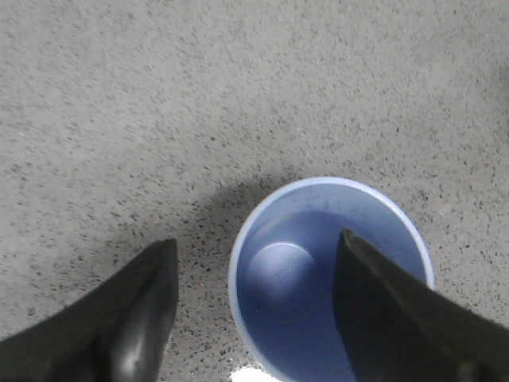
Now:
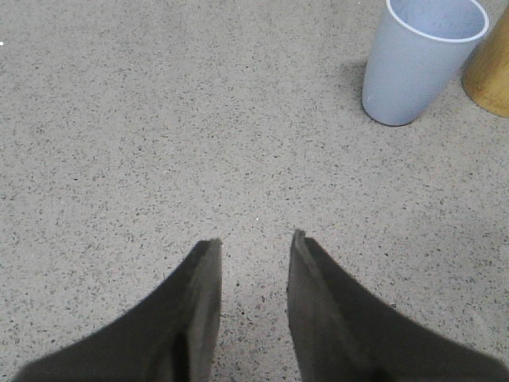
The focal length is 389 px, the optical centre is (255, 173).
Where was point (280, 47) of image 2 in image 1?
[261, 92]
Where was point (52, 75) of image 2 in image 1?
out of view
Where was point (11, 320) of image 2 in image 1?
out of view
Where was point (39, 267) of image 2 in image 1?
out of view
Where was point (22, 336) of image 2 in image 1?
out of view
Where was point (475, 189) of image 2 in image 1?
out of view
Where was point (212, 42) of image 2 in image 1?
[157, 91]
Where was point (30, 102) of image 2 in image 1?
out of view
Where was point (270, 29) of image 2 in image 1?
[246, 55]
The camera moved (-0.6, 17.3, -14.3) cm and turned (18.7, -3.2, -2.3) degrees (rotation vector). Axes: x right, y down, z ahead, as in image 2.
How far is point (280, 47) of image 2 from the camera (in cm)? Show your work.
Same point in image 1: (261, 92)
Lens distortion: small
Without the rotation = (261, 92) rotated by (-18.7, 3.2, 2.3) degrees = (283, 221)
Parallax in y = 221 - 47 = 174 px
Pixels from centre = 221 - 173 = 48 px
Depth = (focal length * move down - pixels from centre * move ahead) / parallax = (389 * 17.3 - 48 * (-14.3)) / 174 = (6729.7 - (-686.4)) / 174 = 7416.1 / 174 = 42.6 cm
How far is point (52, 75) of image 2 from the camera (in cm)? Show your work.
Same point in image 1: out of view, so can't triangulate
Estimated depth ≈ 37.6 cm
